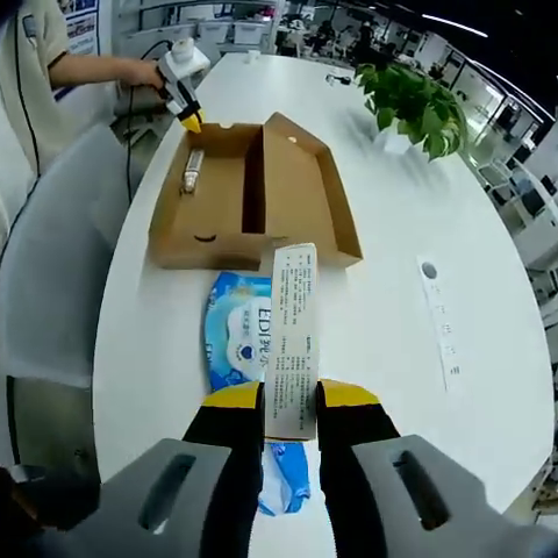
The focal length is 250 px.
The long white carton at pixel (293, 338) and the tube at pixel (193, 172): distance? Roughly is fine. Reply in plain English.
Somewhere around 407 mm.
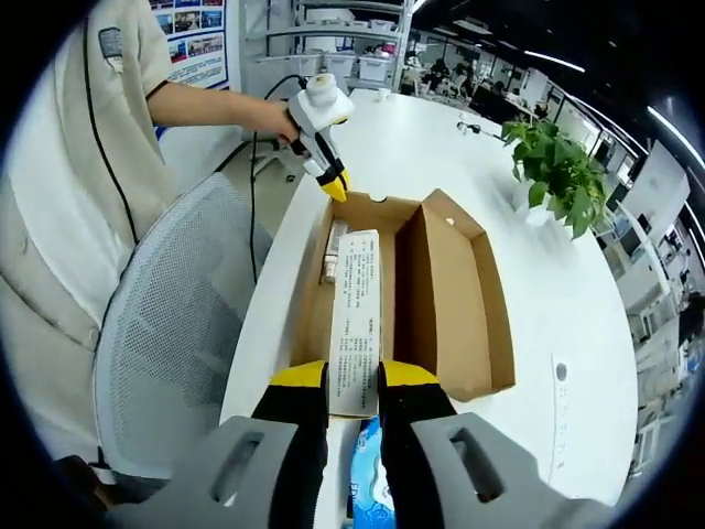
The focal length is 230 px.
The box at pixel (452, 298) and the long white printed panel at pixel (355, 320): distance? Roughly is fine. Reply in plain English.
Somewhere around 216 mm.
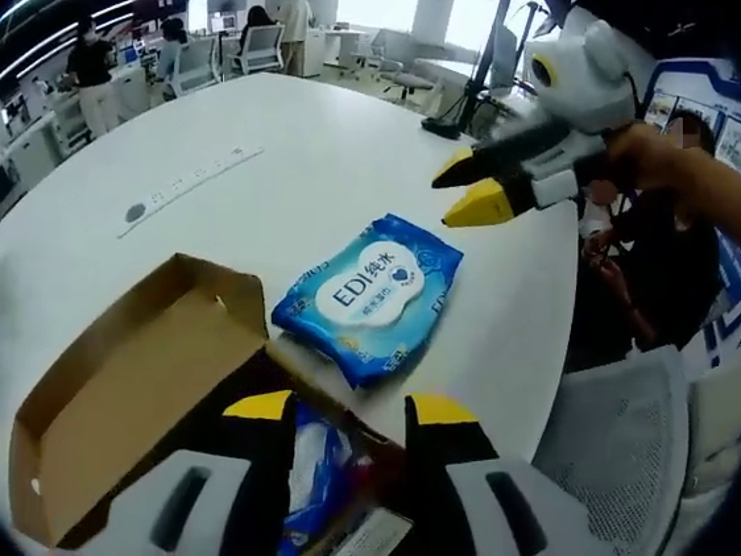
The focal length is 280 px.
The blue wipes pack at pixel (369, 297) and the white table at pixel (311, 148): distance? Roughly is fine. Reply in plain English.
Somewhere around 344 mm.
